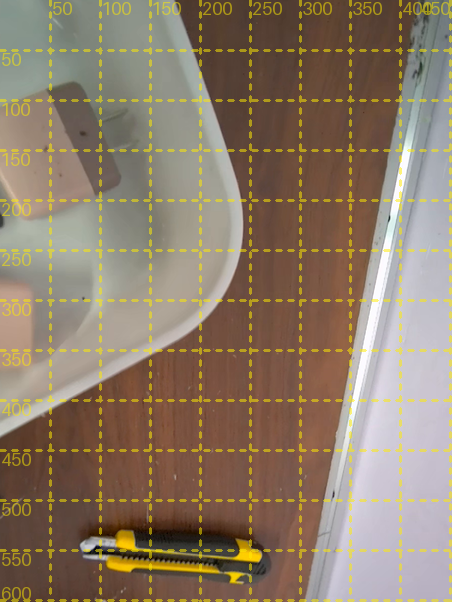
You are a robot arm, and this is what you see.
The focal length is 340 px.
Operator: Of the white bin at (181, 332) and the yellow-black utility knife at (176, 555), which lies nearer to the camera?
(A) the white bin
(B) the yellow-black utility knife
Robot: A
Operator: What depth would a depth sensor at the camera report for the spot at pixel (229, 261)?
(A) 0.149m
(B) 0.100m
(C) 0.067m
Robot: A
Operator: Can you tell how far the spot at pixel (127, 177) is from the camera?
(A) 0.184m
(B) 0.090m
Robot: A
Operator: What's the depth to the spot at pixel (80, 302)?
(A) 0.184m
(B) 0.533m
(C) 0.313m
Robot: A
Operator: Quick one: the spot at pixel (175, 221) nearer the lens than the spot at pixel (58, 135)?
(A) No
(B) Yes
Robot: A
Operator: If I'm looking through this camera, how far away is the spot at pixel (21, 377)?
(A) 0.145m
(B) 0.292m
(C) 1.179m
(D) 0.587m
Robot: A
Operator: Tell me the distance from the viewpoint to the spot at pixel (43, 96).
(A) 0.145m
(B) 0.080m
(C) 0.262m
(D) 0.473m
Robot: A
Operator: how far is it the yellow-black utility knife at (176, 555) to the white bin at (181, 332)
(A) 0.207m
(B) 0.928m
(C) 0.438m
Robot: A
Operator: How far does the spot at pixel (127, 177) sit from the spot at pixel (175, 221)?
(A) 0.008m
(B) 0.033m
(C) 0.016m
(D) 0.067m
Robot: B
